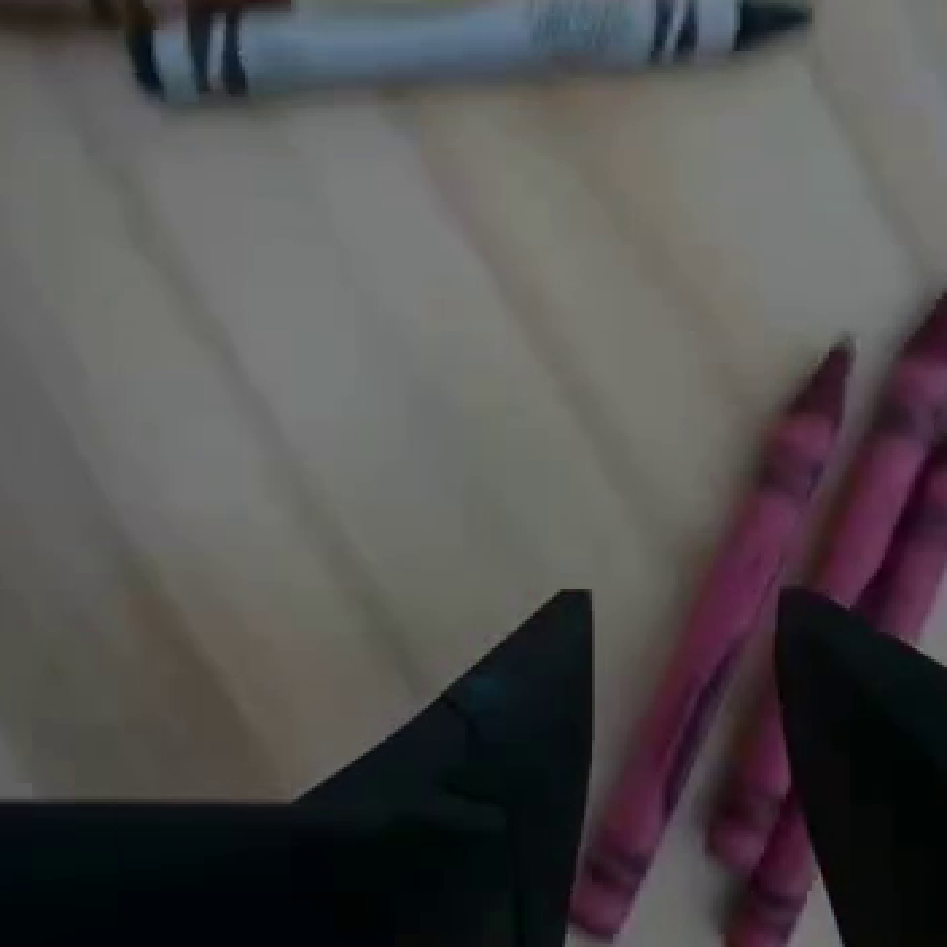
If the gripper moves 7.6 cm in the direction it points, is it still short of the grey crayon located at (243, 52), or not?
No.
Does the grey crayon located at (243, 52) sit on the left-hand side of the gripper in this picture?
Yes.
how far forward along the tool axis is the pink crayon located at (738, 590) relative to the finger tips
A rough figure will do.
It's 2 cm.
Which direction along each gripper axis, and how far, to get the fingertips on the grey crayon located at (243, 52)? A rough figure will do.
It's 6 cm to the left, 7 cm up and 3 cm forward in the gripper's frame.
